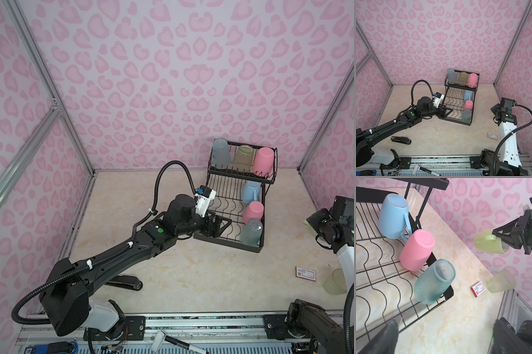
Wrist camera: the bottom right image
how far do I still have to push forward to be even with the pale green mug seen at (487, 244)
29.5 cm
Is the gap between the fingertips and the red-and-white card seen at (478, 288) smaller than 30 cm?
no
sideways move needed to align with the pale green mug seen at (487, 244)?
right 13.5 cm
